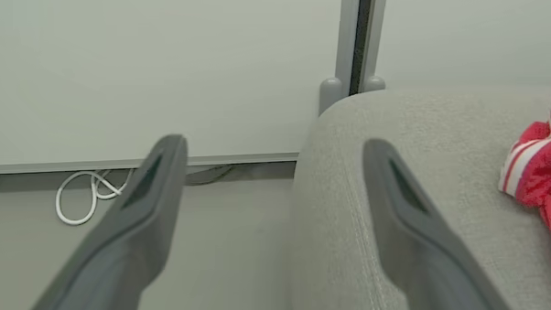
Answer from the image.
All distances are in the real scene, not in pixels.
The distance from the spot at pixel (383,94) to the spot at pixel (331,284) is 259 millimeters.
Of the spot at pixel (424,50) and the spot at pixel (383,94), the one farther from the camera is the spot at pixel (424,50).
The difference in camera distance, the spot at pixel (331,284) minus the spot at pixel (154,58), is -400 millimeters.
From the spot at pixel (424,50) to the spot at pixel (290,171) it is 373 millimeters.
